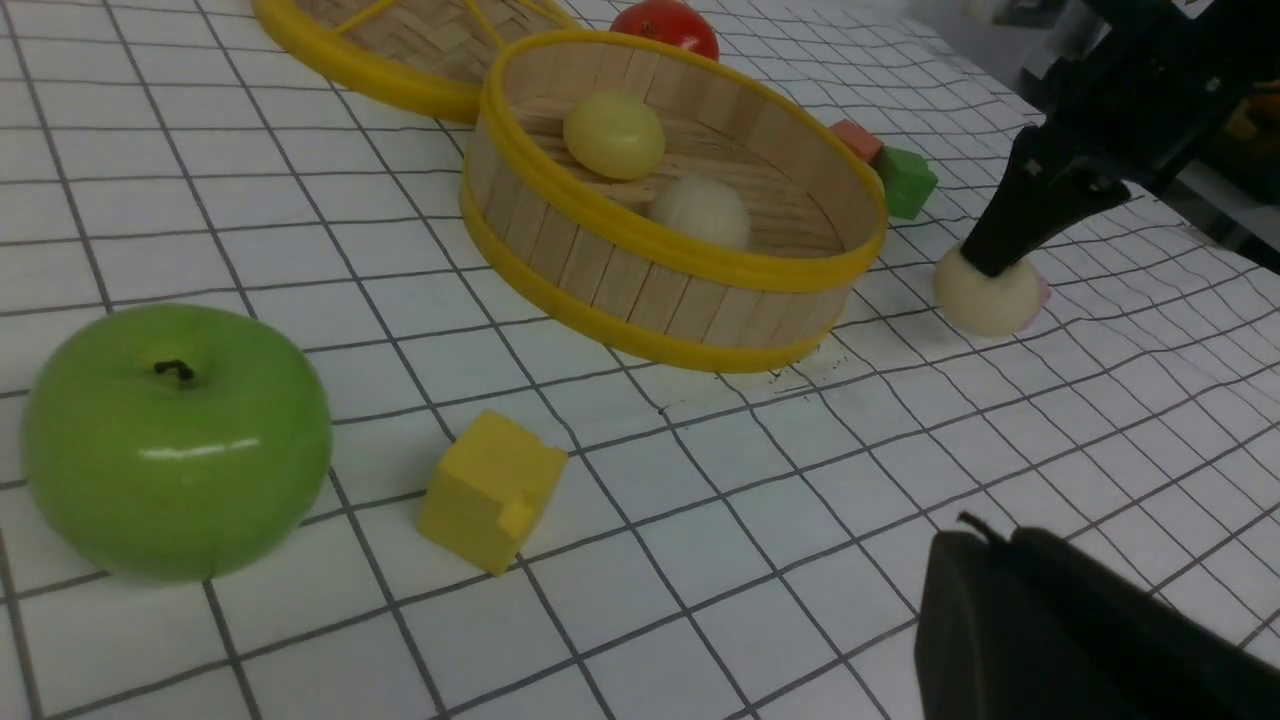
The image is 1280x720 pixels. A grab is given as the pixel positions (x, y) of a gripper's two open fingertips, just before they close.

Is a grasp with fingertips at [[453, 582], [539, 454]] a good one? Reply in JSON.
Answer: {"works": true}

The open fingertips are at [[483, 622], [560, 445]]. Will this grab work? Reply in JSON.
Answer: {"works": true}

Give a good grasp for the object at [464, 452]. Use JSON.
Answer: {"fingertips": [[417, 468], [559, 546]]}

